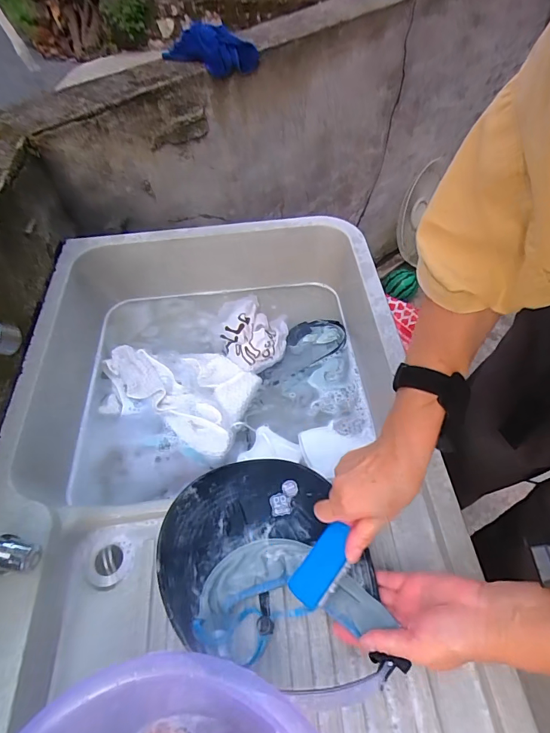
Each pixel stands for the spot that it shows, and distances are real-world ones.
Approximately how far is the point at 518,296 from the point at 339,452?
0.39m

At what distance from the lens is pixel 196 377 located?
0.75 meters

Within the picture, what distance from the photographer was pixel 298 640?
415mm

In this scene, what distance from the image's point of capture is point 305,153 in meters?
1.27

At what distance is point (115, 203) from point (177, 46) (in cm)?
38.6

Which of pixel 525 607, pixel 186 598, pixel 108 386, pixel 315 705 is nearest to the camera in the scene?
pixel 525 607

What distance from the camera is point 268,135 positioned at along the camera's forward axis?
1.13 metres

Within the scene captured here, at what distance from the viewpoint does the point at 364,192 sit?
1553 millimetres

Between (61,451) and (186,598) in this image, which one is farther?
(61,451)

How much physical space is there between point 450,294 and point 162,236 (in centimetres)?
60.6

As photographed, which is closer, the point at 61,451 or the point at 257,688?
the point at 257,688

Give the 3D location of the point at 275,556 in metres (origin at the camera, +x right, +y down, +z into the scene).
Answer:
(0.001, 0.218, 0.458)

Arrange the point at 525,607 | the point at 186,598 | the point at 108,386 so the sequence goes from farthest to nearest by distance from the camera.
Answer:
the point at 108,386, the point at 186,598, the point at 525,607

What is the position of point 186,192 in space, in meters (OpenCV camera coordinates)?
(-0.226, -0.442, 1.017)

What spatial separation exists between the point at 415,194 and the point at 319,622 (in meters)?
1.86

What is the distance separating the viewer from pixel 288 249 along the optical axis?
824 millimetres

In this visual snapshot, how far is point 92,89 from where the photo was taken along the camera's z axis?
809 millimetres

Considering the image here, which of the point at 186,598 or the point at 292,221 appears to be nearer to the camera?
the point at 186,598

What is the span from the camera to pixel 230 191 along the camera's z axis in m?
1.12

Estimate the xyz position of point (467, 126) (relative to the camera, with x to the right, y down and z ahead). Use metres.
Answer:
(0.912, -1.135, 1.890)

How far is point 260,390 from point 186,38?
792 millimetres

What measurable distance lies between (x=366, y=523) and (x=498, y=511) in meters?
1.05

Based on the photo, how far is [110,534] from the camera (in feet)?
1.67
